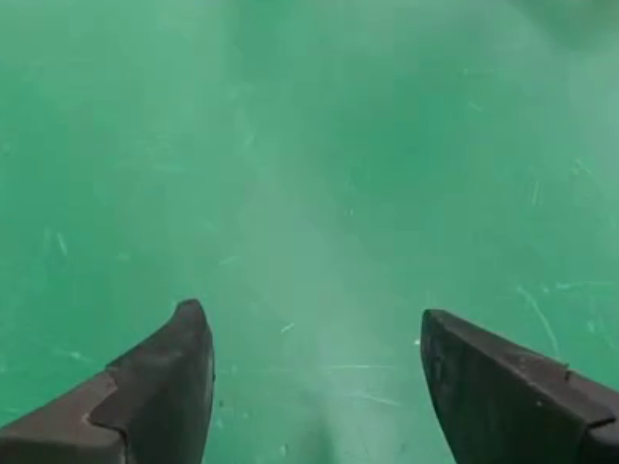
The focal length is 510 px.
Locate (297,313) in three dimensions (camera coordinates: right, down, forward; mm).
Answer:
(-4, 28, 173)

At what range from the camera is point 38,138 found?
0.194 meters

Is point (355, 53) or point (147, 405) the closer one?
point (147, 405)

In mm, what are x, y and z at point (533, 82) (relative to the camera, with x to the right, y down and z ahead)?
(110, -74, 258)

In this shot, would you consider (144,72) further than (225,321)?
Yes

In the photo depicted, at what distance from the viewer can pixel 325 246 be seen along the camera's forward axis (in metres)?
0.188

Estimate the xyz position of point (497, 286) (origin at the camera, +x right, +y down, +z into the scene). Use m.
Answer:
(0.069, 0.020, 0.191)

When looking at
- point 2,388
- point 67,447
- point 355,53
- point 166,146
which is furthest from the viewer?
point 355,53

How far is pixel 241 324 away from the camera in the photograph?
0.167 m

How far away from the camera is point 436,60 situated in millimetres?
256

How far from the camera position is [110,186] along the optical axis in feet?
0.615

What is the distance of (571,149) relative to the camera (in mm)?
236

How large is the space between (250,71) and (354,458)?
16.8 centimetres

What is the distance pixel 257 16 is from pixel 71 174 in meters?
0.126

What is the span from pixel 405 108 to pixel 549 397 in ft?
0.599

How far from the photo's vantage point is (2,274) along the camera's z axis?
16.2 centimetres

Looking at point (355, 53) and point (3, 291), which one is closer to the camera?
point (3, 291)

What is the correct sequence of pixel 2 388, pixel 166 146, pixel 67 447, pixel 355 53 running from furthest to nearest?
pixel 355 53, pixel 166 146, pixel 2 388, pixel 67 447

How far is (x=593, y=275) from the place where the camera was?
20.0 cm

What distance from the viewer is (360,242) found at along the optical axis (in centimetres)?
19.2

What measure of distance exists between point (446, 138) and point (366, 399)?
0.403ft

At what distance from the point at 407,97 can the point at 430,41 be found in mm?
46

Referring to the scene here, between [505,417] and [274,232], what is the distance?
4.81 inches
